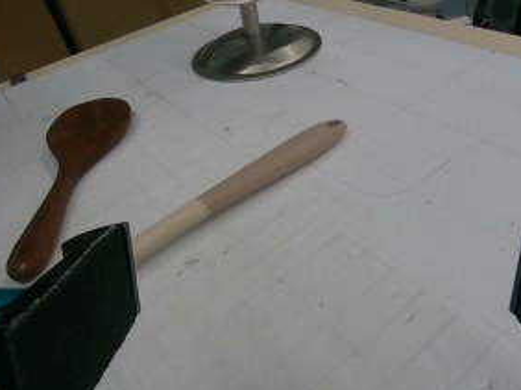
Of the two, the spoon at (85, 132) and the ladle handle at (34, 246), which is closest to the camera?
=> The ladle handle is closer.
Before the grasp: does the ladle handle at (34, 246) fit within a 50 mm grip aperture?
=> Yes
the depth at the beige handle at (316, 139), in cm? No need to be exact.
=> Roughly 29 cm.
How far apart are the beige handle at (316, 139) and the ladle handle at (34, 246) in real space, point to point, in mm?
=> 200 mm
